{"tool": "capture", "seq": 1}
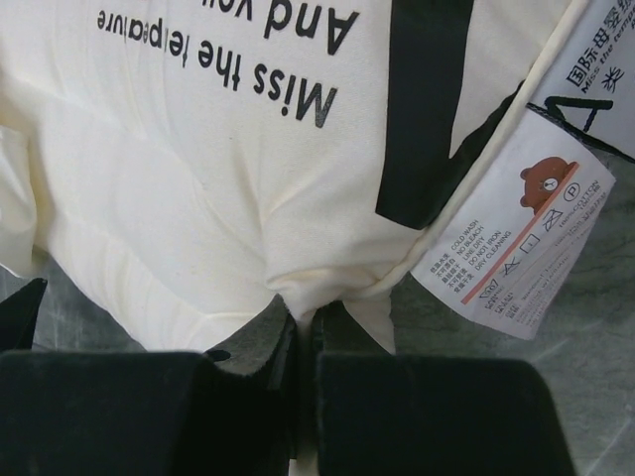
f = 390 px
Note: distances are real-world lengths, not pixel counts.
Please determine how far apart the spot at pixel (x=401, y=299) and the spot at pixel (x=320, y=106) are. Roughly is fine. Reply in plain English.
Roughly 136mm.
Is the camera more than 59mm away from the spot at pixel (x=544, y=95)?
Yes
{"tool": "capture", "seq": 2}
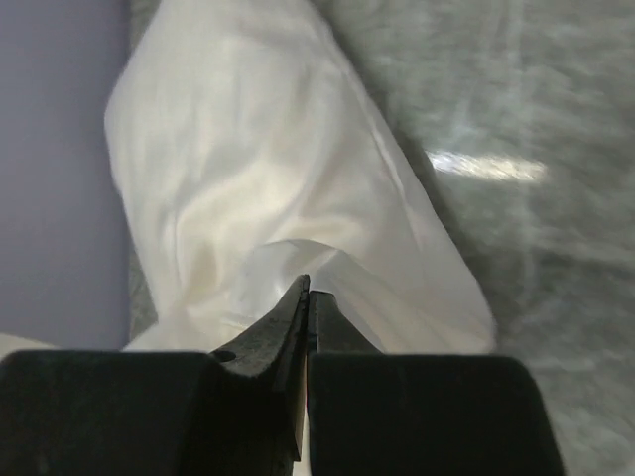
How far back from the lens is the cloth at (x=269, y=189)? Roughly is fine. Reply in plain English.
Depth: 307mm.
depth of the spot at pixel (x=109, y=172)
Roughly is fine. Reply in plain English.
Maybe 654mm.
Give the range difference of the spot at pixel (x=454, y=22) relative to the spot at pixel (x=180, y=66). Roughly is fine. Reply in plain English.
That's about -68mm.
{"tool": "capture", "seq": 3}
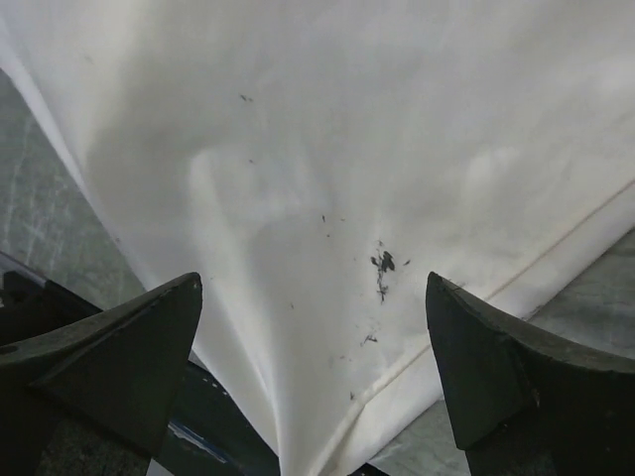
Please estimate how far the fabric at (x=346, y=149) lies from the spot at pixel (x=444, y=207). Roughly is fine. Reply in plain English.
~67mm
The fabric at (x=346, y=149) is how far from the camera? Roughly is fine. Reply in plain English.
Approximately 233mm.
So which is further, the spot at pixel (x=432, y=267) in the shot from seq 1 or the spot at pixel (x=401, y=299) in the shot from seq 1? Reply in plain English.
The spot at pixel (x=401, y=299) in the shot from seq 1 is further away.
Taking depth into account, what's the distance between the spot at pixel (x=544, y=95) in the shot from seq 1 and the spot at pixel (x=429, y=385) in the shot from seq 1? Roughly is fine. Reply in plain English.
The distance is about 96mm.
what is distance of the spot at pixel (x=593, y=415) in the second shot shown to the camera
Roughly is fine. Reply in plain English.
Approximately 268mm.
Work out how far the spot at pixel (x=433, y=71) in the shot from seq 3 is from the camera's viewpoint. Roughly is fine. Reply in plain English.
It's roughly 210mm from the lens.
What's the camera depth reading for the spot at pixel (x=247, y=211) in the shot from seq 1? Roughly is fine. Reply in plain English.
It's roughly 139mm from the lens.
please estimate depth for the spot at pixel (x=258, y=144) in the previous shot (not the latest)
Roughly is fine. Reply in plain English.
I'd say 311mm.
